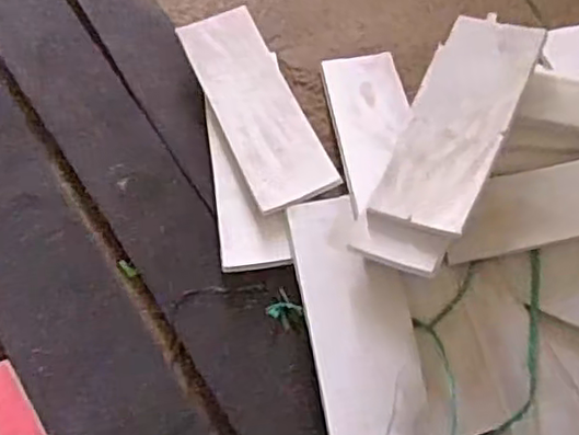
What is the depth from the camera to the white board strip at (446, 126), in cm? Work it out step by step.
Edge pixels: (500, 22), (411, 226)
True span across the view ≈ 25.0 cm
Apparent span = √((500 − 411)² + (226 − 22)²) = 223 px
Focal length ≈ 700 px
Depth = focal length × true span ÷ apparent span = 700 × 25.0 ÷ 223 = 78.5 cm
